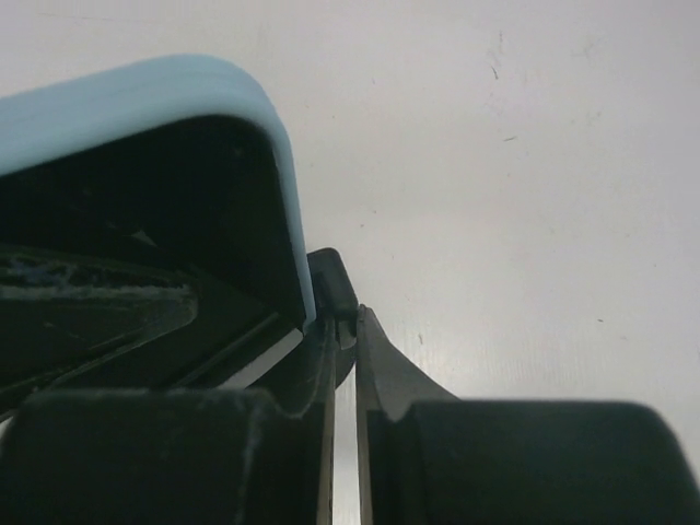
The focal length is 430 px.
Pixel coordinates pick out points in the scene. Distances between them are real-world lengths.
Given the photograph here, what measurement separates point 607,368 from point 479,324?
11.0 centimetres

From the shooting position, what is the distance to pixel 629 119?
0.396 m

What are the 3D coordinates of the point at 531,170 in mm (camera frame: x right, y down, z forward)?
(158, -87, 374)

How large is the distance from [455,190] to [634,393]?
217 millimetres

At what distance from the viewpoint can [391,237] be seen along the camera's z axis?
34.8 cm

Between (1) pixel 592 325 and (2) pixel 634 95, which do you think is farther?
(2) pixel 634 95

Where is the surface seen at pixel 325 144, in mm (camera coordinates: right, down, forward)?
(-22, -105, 362)

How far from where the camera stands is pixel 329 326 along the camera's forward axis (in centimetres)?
12.6

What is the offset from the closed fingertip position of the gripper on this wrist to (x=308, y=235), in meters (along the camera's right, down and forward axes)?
(-0.032, -0.044, 0.193)

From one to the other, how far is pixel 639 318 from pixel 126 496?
16.21 inches

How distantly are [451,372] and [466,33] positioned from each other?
314mm

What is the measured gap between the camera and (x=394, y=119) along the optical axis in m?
0.373

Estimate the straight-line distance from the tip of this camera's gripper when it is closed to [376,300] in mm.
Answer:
187

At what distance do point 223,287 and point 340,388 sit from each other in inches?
8.00

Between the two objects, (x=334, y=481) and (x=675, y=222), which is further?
(x=675, y=222)

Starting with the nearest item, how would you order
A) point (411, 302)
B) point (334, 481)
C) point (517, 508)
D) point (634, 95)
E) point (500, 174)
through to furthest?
point (517, 508), point (334, 481), point (411, 302), point (500, 174), point (634, 95)

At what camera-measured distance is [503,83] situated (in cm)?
39.2

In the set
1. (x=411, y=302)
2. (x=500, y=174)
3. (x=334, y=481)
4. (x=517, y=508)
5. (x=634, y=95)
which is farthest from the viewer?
(x=634, y=95)

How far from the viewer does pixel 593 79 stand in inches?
15.86

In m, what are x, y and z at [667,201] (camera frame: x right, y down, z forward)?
(0.284, -0.060, 0.380)

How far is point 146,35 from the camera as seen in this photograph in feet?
1.213

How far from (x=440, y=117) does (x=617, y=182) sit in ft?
0.556

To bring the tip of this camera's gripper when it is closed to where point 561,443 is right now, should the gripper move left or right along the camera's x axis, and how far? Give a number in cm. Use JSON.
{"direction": "right", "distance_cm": 1.7}

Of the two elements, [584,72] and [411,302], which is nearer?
[411,302]

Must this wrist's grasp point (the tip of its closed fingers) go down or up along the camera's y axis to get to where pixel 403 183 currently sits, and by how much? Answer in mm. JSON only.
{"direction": "up", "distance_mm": 89}

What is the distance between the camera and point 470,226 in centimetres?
35.7

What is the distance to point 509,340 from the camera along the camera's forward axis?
0.337 meters
